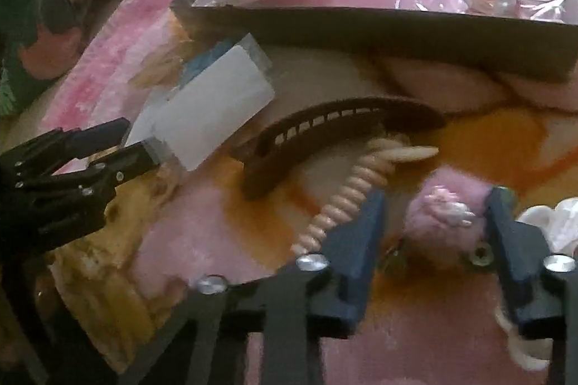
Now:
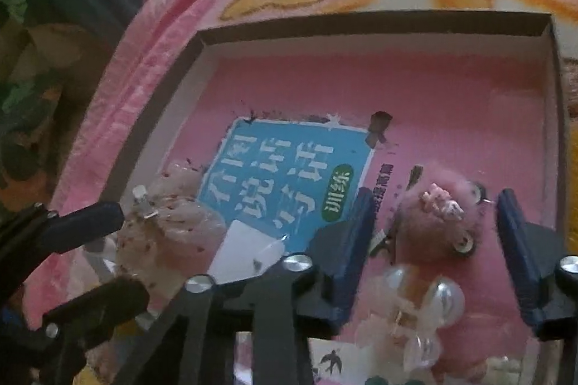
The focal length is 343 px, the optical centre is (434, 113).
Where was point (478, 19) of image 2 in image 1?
out of view
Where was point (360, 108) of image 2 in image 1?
out of view
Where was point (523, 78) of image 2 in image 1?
out of view
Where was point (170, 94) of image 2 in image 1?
out of view
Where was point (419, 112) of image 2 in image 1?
out of view
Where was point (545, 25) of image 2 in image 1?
out of view
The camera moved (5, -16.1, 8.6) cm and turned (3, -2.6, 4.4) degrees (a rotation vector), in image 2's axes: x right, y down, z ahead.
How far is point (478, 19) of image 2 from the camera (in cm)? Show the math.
In image 1: out of view, so can't triangulate
Depth ≈ 20.2 cm
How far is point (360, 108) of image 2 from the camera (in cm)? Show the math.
In image 1: out of view, so can't triangulate
Depth ≈ 21.2 cm
